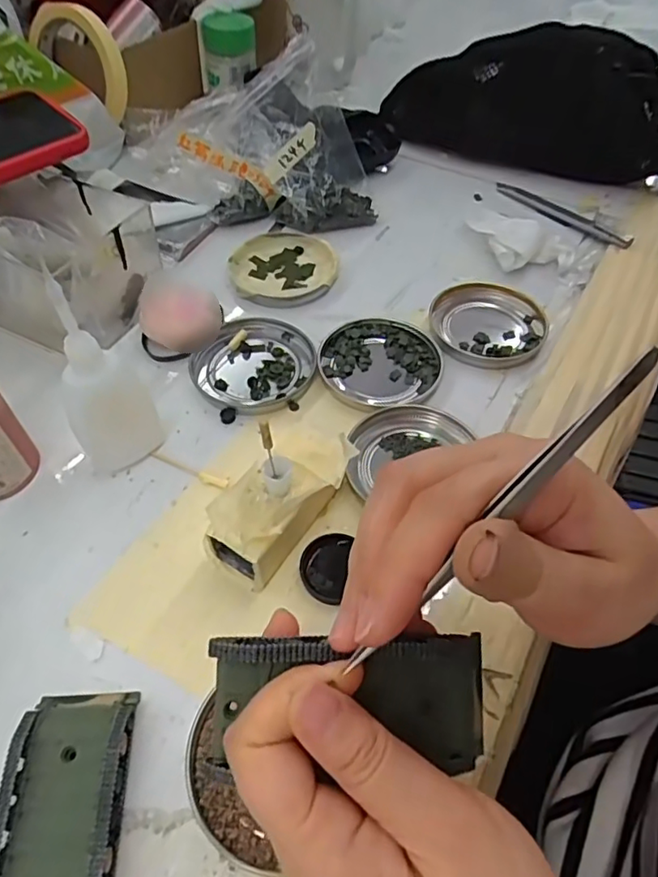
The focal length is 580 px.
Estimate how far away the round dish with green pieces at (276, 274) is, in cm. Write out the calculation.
Opposite edges: (227, 269), (338, 269)
Physical span: about 8.4 cm
Apparent span = 338 - 227 = 111 px
Distance = focal length * physical span / apparent span = 580 * 8.4 / 111 = 43.9 cm
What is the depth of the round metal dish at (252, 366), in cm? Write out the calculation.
Opposite edges: (188, 366), (317, 366)
Physical span: about 8.3 cm
Apparent span = 317 - 188 = 129 px
Distance = focal length * physical span / apparent span = 580 * 8.3 / 129 = 37.3 cm
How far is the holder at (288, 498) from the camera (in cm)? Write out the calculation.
Opposite edges: (343, 437), (240, 581)
Physical span: about 9.0 cm
Apparent span = sqrt((343 - 240)^2 + (581 - 437)^2) = 177 px
Distance = focal length * physical span / apparent span = 580 * 9.0 / 177 = 29.5 cm
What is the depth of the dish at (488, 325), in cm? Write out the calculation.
Opposite edges: (428, 324), (547, 324)
Physical span: about 8.3 cm
Apparent span = 547 - 428 = 119 px
Distance = focal length * physical span / apparent span = 580 * 8.3 / 119 = 40.5 cm
